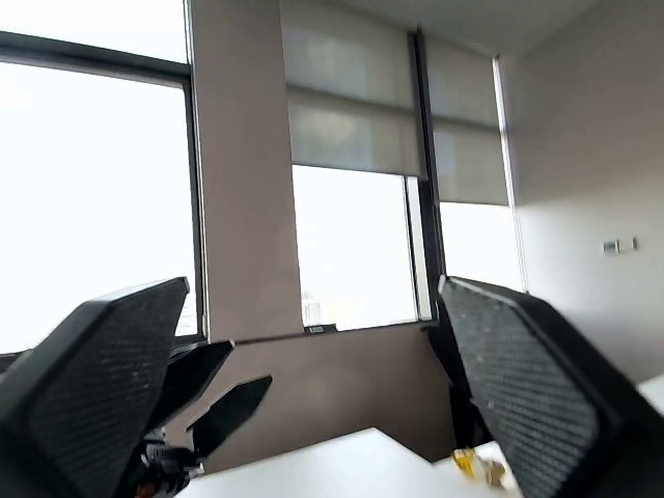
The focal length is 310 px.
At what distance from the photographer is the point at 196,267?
4.874 ft

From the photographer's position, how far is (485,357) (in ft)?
0.250

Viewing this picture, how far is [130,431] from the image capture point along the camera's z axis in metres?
0.072

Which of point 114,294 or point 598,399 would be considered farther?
point 114,294

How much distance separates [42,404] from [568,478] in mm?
89

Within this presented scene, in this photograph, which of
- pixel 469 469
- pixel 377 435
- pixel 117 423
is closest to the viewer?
pixel 117 423

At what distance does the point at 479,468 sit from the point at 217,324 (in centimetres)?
111.1

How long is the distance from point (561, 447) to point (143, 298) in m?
0.091

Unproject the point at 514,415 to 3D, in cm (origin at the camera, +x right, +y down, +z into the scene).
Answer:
(4.1, 3.2, 6.7)

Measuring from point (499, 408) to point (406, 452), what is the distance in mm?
890

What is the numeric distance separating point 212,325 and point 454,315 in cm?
144.3

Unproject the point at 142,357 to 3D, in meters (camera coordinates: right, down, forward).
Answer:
(-0.043, 0.022, 0.077)

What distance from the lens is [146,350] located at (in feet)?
0.256

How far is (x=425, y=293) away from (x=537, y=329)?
2075 millimetres

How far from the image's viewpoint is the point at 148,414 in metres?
0.081

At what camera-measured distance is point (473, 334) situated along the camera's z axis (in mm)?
81

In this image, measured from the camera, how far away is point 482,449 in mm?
791

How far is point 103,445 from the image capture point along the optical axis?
64 millimetres

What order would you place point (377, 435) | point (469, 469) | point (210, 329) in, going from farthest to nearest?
1. point (210, 329)
2. point (377, 435)
3. point (469, 469)

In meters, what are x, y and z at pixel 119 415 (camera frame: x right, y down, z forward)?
(-0.044, 0.032, 0.069)

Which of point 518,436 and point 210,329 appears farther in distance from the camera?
point 210,329

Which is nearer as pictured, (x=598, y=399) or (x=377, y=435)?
(x=598, y=399)

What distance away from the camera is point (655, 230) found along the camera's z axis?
1648 millimetres
